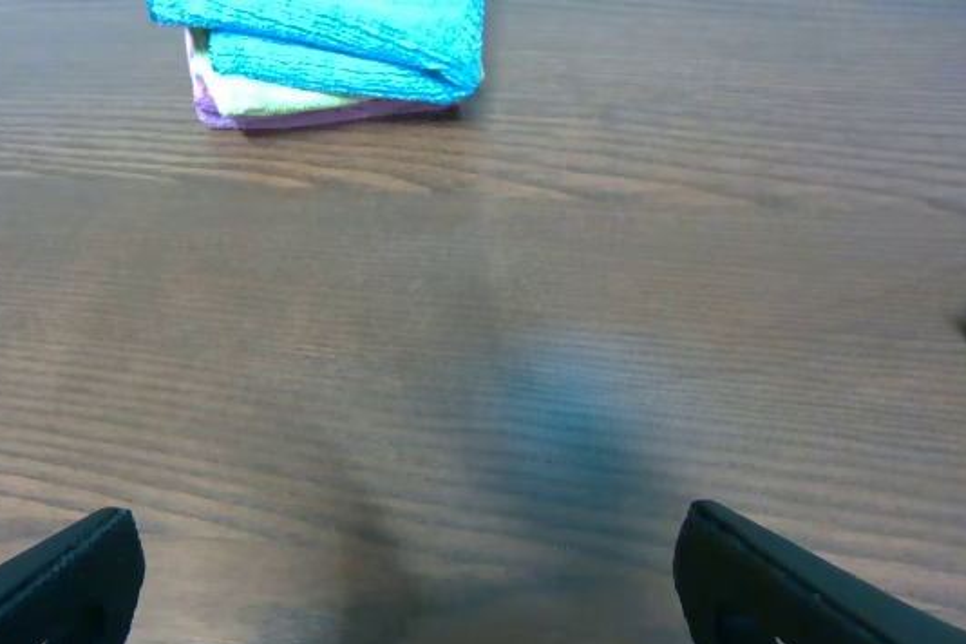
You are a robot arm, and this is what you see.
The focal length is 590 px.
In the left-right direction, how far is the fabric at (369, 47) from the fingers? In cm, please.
left by 1.2
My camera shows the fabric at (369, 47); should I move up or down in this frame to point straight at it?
up
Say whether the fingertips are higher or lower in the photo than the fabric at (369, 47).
lower
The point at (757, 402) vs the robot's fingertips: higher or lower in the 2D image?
higher
